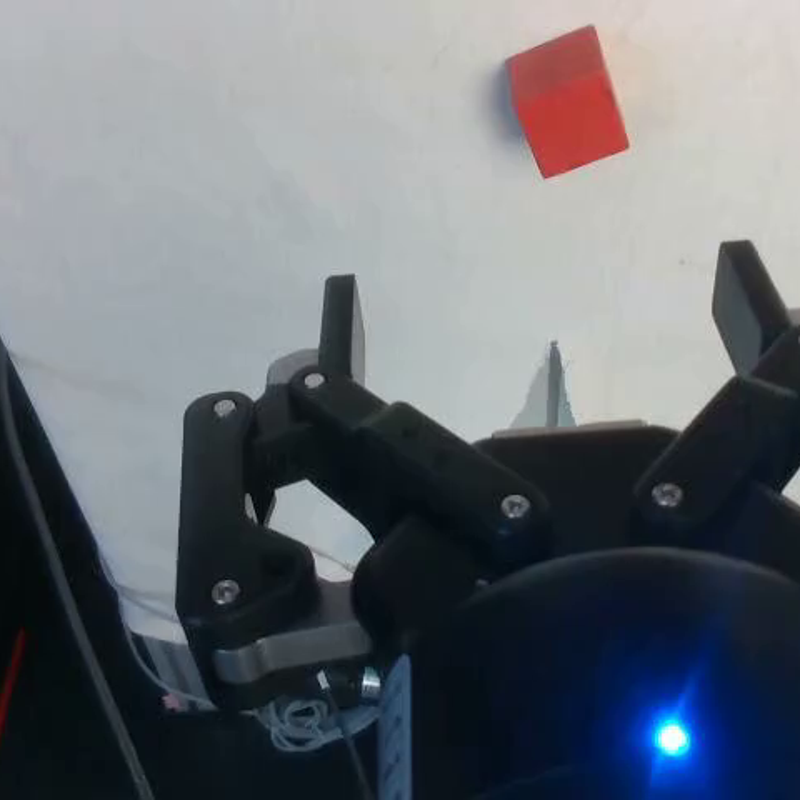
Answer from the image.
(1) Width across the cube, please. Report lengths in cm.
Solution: 4.9 centimetres
